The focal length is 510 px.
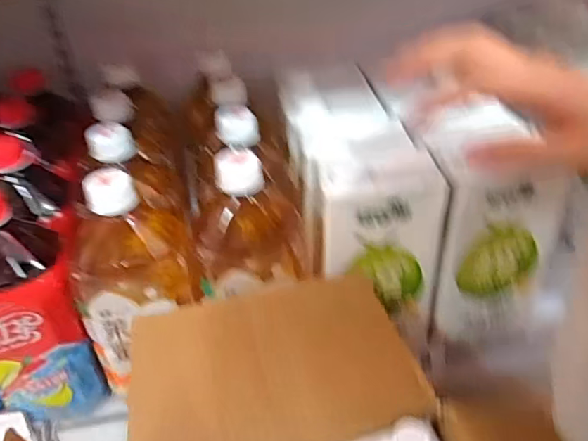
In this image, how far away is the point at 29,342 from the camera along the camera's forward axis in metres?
0.379

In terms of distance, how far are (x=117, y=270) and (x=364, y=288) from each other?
0.183m

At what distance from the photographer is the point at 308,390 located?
35.5cm

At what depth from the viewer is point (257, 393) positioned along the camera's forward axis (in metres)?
0.350

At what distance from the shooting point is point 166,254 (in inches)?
14.67

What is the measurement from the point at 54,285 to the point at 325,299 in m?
0.199

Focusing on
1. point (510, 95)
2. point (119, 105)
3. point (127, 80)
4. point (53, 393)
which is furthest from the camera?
point (127, 80)

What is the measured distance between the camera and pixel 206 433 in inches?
12.94

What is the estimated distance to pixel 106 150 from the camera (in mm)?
405

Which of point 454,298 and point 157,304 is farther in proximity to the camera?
point 454,298

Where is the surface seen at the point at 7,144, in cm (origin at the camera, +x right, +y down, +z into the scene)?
(-23.2, -6.2, 40.1)

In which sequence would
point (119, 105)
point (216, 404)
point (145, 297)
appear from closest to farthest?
point (216, 404), point (145, 297), point (119, 105)

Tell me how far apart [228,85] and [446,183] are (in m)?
0.223

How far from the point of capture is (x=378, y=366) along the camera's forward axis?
1.196ft

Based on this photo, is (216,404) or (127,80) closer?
(216,404)

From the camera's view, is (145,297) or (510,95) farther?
(145,297)

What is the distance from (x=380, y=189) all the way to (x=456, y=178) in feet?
0.203

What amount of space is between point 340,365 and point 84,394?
226 millimetres

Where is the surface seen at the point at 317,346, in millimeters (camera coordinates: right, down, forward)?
(17, 90, 371)

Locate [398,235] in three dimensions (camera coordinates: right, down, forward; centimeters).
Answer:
(8.1, 1.1, 39.8)

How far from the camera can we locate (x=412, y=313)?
44.5 centimetres

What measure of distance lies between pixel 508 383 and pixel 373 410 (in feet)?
0.707

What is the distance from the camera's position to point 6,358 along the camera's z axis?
0.389 metres
